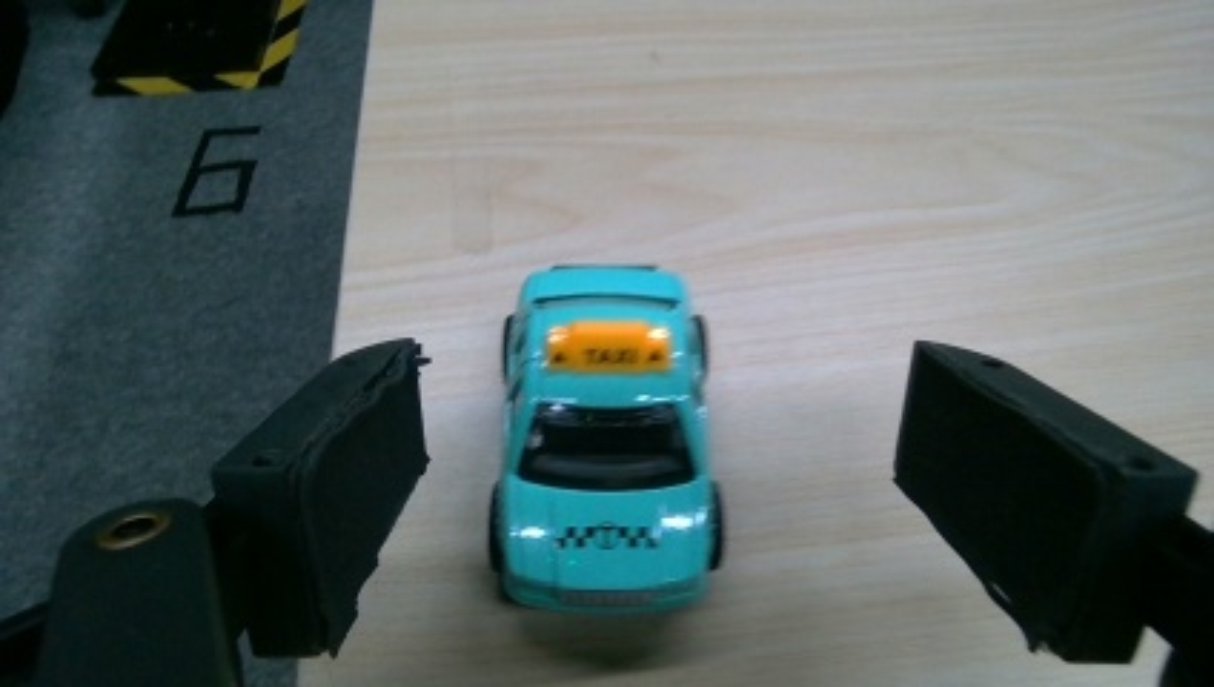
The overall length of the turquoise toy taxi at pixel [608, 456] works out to 60 mm.
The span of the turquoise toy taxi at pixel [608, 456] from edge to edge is 33 mm.
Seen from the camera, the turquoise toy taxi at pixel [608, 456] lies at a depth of 101 mm.
